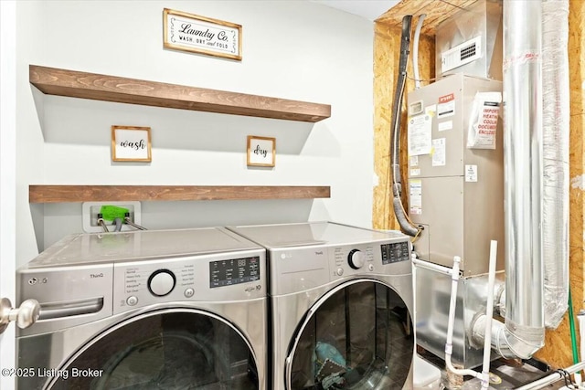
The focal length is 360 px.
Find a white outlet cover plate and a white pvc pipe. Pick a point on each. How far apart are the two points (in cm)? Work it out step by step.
White outlet cover plate: pixel (98, 205), depth ≈ 151.8 cm
White pvc pipe: pixel (452, 322), depth ≈ 170.6 cm
Difference across the image ≈ 167.1 cm
Depth difference = 170.6 − 151.8 = 18.8 cm
Straight-line distance = √(difference across the image² + depth difference²) = √(167.1² + 18.8²) = 168.2 cm
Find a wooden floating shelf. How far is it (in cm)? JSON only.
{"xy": [165, 194], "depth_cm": 148.2}
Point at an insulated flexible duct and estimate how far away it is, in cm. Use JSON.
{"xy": [396, 133], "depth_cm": 208.2}
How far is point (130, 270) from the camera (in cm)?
100.9
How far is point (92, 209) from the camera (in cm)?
151.0
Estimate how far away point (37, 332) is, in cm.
92.7
